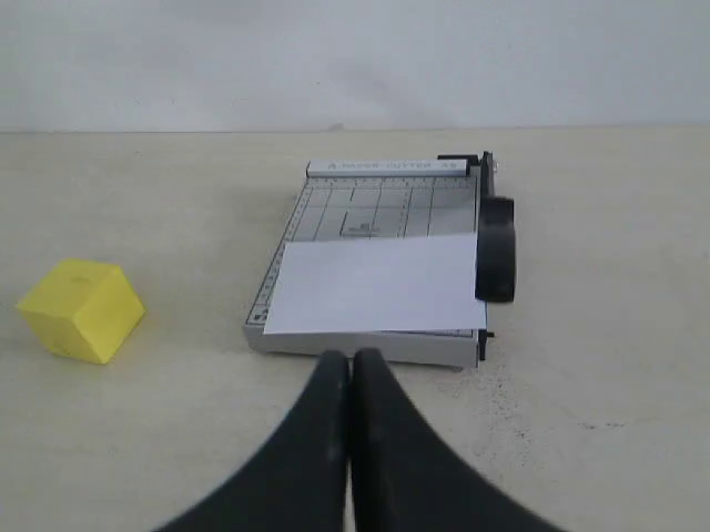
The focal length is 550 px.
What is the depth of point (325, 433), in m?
0.082
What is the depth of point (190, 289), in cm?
51.5
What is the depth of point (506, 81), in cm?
61.5
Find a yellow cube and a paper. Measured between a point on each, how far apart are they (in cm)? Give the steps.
Yellow cube: pixel (82, 309), depth ≈ 42.7 cm
Paper: pixel (363, 285), depth ≈ 43.2 cm
Offset in the image plane ≈ 21.8 cm
Depth offset = 43.2 − 42.7 = 0.5 cm
Straight-line distance = √(offset in the image plane² + depth offset²) = √(21.8² + 0.5²) = 21.8 cm
